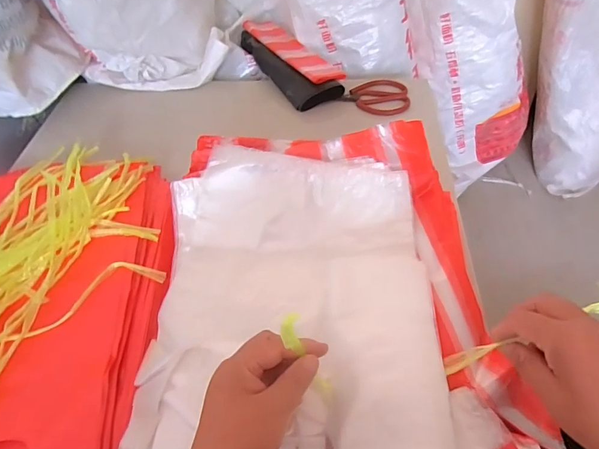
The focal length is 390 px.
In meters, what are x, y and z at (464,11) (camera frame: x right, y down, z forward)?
(0.371, -0.480, 0.862)

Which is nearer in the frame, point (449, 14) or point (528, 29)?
point (449, 14)

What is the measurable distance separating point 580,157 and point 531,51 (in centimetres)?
35.7

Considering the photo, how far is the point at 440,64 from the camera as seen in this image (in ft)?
3.177

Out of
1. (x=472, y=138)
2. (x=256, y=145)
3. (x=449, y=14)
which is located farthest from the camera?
(x=472, y=138)

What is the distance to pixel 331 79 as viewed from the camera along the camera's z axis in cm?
77.9

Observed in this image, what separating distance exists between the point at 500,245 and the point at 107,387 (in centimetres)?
115.1

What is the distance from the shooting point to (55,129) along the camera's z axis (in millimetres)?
792

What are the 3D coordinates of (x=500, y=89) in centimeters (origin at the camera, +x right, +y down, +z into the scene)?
(51.0, -34.4, 97.8)

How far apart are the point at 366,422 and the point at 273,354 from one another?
104mm

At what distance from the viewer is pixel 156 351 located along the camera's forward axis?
1.365 ft

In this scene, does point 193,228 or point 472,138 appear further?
point 472,138

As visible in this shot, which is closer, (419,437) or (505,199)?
(419,437)

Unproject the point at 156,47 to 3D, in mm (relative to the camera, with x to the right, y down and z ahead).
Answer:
(-302, -375, 828)

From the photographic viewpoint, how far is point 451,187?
1180 mm

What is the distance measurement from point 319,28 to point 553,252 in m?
0.897

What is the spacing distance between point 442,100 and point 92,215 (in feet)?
2.890

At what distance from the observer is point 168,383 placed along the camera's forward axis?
0.384 m

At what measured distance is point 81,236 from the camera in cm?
57.4

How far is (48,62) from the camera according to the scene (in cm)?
77.2

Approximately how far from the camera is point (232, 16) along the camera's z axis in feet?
3.419

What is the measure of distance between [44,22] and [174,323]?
2.399ft

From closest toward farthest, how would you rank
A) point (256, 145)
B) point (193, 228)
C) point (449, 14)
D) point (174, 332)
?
point (174, 332)
point (193, 228)
point (256, 145)
point (449, 14)
